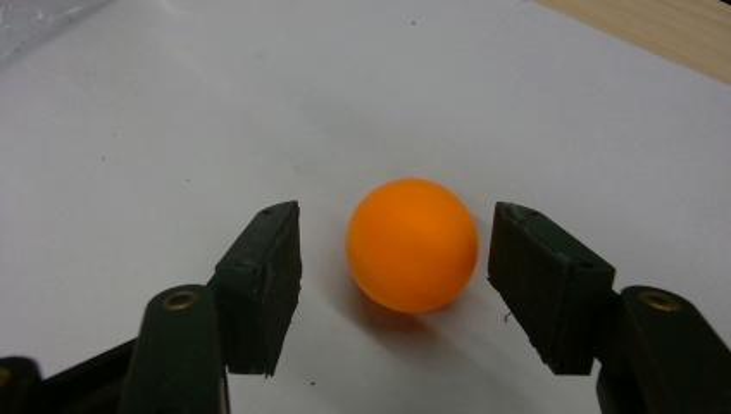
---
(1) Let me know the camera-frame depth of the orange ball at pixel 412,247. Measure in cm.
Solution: Roughly 9.8 cm
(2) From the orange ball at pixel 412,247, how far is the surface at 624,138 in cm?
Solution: Roughly 11.7 cm
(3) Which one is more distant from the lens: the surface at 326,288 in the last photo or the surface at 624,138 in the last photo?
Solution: The surface at 624,138 in the last photo
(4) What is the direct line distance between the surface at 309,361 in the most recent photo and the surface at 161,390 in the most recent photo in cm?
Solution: Roughly 7.5 cm
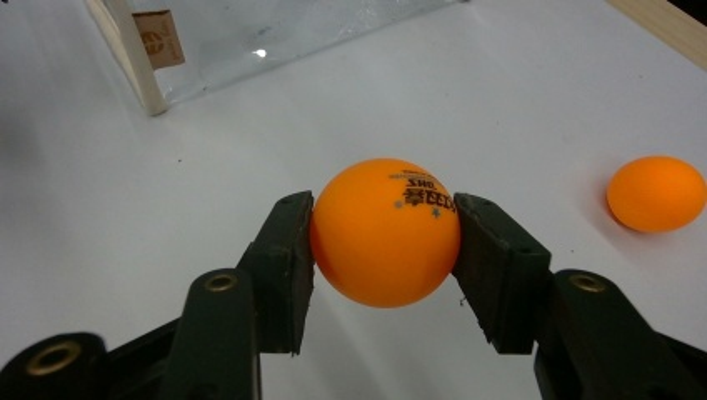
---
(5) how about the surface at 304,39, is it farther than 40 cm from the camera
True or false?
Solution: False
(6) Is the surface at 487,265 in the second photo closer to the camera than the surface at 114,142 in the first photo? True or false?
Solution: True
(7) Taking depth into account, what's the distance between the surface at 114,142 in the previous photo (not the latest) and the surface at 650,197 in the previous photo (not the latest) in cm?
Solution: Roughly 21.3 cm
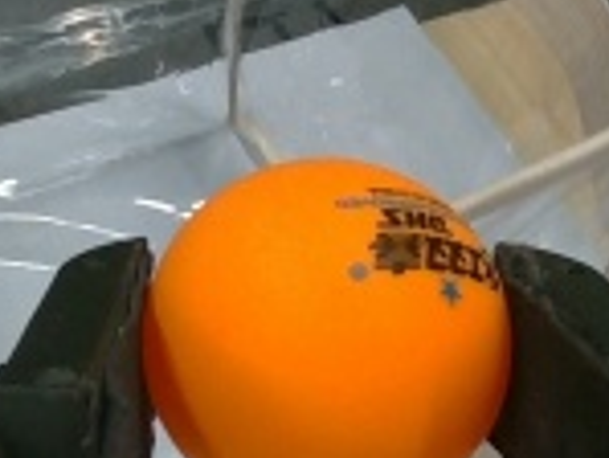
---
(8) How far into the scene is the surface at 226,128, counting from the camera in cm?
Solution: Roughly 44.2 cm
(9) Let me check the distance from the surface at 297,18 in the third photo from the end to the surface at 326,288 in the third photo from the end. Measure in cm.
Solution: Roughly 13.4 cm
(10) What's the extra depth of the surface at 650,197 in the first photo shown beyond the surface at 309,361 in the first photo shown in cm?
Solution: Roughly 2.5 cm
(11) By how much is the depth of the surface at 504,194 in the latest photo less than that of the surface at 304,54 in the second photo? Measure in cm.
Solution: 7.2 cm
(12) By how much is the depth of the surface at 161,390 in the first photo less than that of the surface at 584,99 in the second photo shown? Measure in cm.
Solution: 19.7 cm
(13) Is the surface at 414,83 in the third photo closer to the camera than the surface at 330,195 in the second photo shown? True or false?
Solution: False
